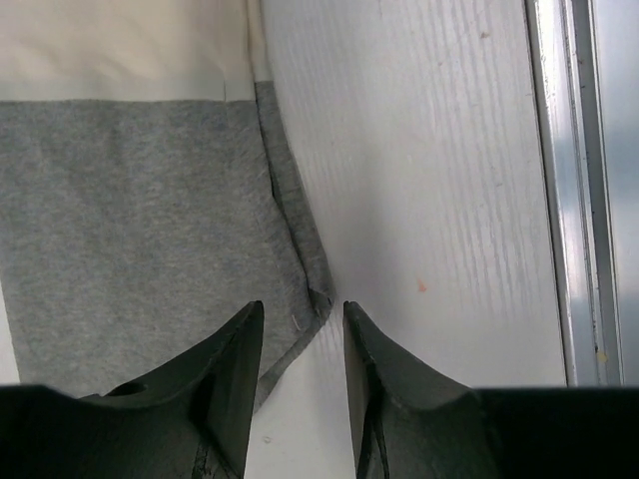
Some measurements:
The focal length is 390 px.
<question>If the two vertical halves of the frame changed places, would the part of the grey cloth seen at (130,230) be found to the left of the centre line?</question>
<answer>no</answer>
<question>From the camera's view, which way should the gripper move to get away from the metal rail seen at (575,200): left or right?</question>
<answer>left</answer>
